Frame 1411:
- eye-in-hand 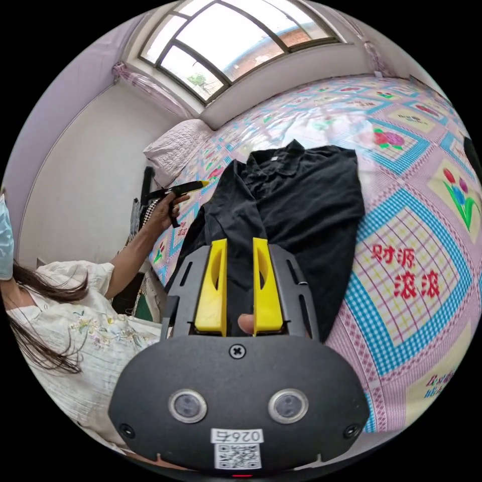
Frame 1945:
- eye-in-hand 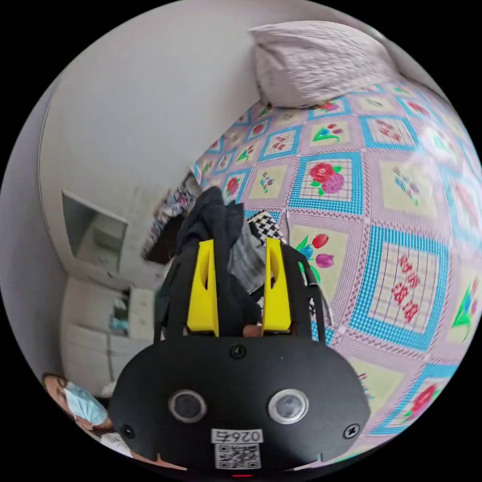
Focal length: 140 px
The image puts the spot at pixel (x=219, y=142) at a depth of 1.154 m.
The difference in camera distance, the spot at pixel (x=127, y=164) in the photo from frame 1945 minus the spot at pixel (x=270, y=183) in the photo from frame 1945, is 0.404 m.
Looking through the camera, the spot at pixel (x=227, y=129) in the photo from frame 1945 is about 1.047 m away.
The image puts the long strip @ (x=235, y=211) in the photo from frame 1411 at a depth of 0.432 m.
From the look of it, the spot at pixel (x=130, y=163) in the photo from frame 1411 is 1.601 m from the camera.
